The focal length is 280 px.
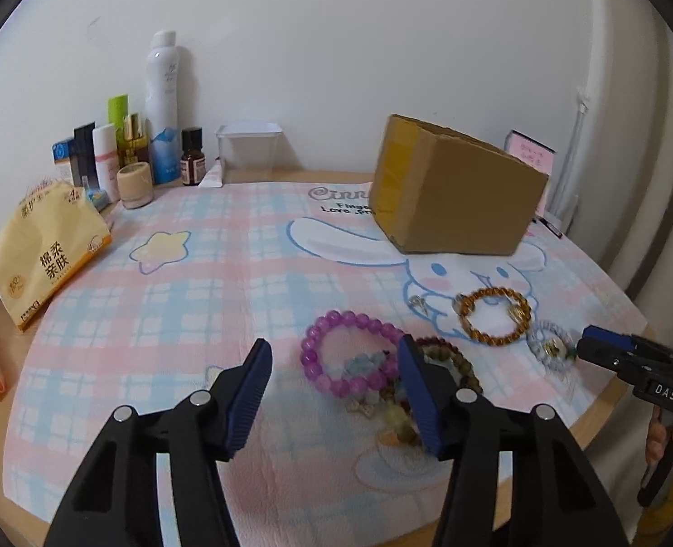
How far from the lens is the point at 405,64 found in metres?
0.376

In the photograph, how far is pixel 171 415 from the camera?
6.2 centimetres

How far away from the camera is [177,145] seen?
32.5cm

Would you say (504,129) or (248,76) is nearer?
(248,76)

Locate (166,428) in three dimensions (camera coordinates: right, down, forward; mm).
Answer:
(-50, 46, 62)

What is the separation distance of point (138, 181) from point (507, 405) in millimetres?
420

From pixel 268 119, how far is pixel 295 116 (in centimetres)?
4.5

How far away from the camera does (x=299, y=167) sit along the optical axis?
0.457 metres

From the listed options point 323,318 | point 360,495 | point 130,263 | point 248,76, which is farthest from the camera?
point 248,76

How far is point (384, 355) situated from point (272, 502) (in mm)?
104

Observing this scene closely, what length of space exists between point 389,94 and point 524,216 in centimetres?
31.2

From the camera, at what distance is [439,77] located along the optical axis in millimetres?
400

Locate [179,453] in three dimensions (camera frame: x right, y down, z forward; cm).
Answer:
(-3.8, 4.4, 4.9)

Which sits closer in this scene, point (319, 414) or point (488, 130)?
point (319, 414)

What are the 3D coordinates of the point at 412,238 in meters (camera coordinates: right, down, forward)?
(0.071, -0.033, 0.252)

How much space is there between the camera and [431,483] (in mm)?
105

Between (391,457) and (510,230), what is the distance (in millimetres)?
275

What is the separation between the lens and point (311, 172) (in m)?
0.437

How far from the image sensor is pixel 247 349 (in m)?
0.158

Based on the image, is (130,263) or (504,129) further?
(504,129)

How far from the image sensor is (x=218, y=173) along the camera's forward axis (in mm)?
352

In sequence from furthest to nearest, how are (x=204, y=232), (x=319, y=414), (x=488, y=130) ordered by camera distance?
1. (x=488, y=130)
2. (x=204, y=232)
3. (x=319, y=414)

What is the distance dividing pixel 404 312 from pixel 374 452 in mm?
111
